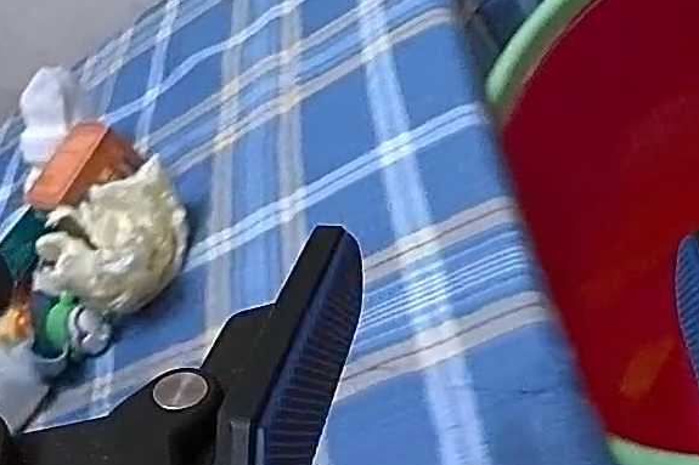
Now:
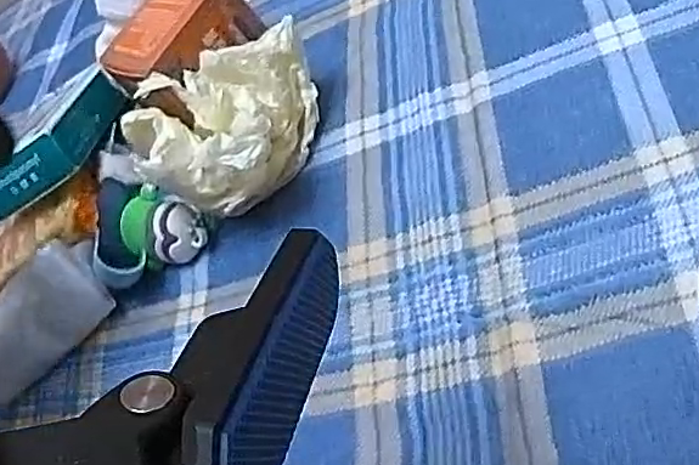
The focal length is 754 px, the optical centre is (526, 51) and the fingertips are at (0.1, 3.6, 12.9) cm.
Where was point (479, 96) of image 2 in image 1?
[297, 207]
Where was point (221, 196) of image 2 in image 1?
[113, 296]
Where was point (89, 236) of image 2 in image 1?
[26, 336]
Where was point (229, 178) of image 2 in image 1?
[115, 282]
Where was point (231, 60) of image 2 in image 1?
[114, 192]
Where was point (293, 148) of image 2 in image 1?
[169, 258]
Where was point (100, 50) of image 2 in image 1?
[27, 190]
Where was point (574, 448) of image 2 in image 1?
out of view
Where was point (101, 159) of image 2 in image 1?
[33, 276]
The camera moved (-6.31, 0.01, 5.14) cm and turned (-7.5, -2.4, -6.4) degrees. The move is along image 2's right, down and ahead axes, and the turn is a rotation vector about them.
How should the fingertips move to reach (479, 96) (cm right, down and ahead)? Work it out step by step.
Match in image 1: (297, 207)
Lens distortion: too large to triangulate
Depth by eye ≈ 22.3 cm
Right of the camera = (x − centre x) × depth / focal length = (479 − 526) × 22.3 / 754 = -1.4 cm
Down from the camera = (y − centre y) × depth / focal length = (96 − 51) × 22.3 / 754 = 1.3 cm
From the fingertips = (right, down, depth) − fingertips = (-1.4, 1.3, 22.3) − (0.1, 3.6, 12.9) = (-1.5, -2.3, 9.4) cm
Is that point where the fingertips would close? no
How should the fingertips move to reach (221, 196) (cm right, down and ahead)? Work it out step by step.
Match in image 1: (113, 296)
Lens distortion: too large to triangulate
Depth by eye ≈ 20.6 cm
Right of the camera ≈ -9.0 cm
Down from the camera ≈ 4.3 cm
From the fingertips = (right, down, depth) − fingertips = (-9.0, 4.3, 20.6) − (0.1, 3.6, 12.9) = (-9.1, 0.7, 7.7) cm
Is that point where the fingertips would close? no
